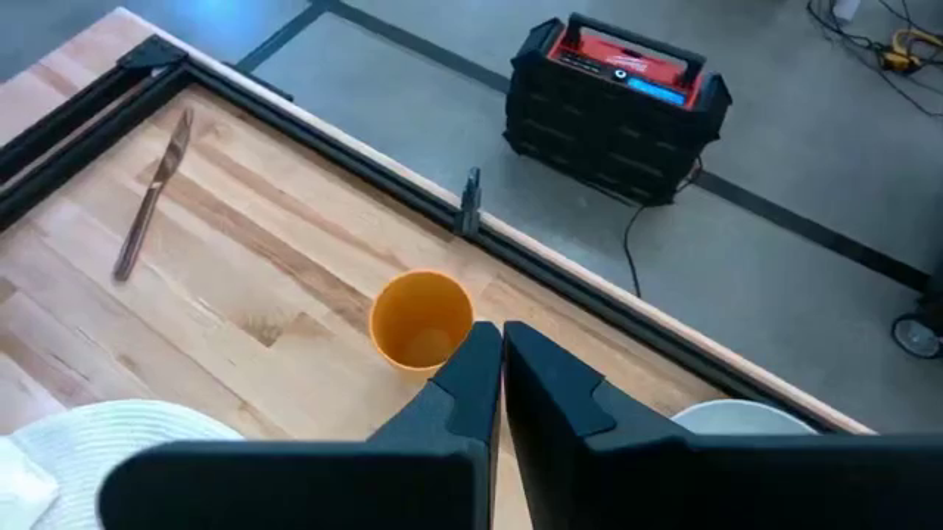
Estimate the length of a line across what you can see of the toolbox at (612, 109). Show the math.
True size ≈ 51.6 cm
Opposite edges: (513, 75), (708, 142)
Apparent size = √((708 − 513)² + (142 − 75)²) = 206 px
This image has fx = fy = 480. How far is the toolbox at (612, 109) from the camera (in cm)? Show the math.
Depth = focal length × true size ÷ apparent size = 480 × 51.6 ÷ 206 = 120.2 cm
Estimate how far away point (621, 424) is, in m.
0.061
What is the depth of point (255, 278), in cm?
47.9
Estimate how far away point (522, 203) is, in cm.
144.3
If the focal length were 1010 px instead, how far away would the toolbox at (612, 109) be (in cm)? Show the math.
Depth = focal length × true size ÷ apparent size = 1010 × 51.6 ÷ 206 = 253.0 cm
